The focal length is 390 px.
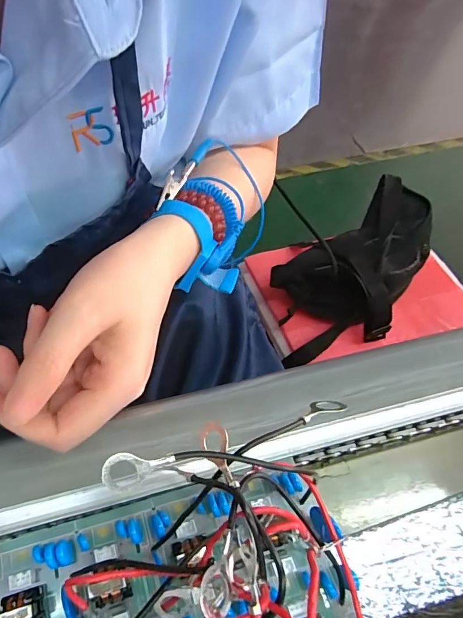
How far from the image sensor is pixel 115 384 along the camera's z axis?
0.166 metres

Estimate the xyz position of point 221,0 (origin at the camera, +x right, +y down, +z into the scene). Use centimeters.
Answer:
(-0.9, -15.2, 21.4)

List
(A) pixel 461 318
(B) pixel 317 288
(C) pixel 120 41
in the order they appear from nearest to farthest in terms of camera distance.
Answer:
(C) pixel 120 41, (B) pixel 317 288, (A) pixel 461 318

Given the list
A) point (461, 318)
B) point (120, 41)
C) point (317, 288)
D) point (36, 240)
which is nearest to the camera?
point (120, 41)

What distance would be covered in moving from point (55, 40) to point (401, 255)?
0.555 m

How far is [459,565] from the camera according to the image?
0.937ft

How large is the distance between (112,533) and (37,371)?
9.6cm

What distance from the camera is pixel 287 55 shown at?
0.959ft

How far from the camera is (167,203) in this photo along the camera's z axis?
0.236 meters

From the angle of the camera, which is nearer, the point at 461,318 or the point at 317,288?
the point at 317,288

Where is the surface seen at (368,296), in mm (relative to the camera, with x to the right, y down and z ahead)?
(166, -10, 536)

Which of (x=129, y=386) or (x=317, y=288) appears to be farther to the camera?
(x=317, y=288)

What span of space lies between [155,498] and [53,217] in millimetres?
174

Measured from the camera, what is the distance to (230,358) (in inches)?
15.41

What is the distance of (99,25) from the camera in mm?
145

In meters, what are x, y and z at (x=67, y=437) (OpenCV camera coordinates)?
(-0.073, 0.057, 0.157)

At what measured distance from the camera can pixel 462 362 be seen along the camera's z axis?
25.9cm

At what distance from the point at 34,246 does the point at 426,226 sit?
53.4 centimetres

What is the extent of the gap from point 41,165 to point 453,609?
0.382 m

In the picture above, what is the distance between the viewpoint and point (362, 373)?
0.246 metres

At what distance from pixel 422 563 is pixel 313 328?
31.6cm
